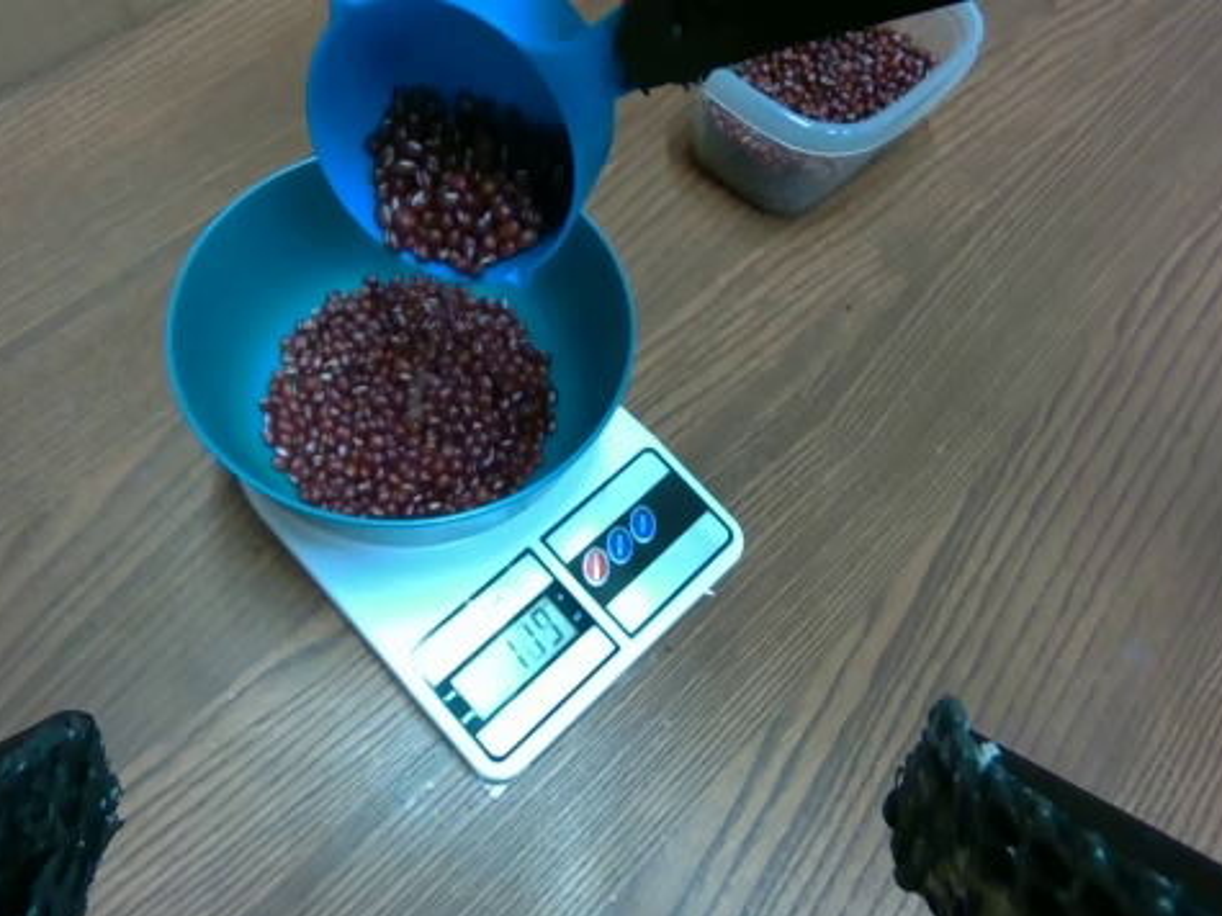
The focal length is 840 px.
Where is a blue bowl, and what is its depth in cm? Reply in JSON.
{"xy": [286, 253], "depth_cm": 34.6}
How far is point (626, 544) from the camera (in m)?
0.36
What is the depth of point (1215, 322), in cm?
45.4
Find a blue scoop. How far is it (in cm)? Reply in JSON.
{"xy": [513, 52], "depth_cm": 21.8}
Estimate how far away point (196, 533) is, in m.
0.37
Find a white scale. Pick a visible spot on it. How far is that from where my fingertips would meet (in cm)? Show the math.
Where the fingertips would meet: pixel (512, 762), depth ≈ 9.5 cm
White scale: pixel (508, 616), depth ≈ 33.8 cm
Ahead = object depth - fingertip depth = 33.8 - 9.5 = 24.3 cm
Right of the fingertips ≈ -0.4 cm
Down from the fingertips ≈ 2.7 cm
Total distance = √(ahead² + right² + down²) = √(24.3² + (-0.4)² + 2.7²) = 24.5 cm
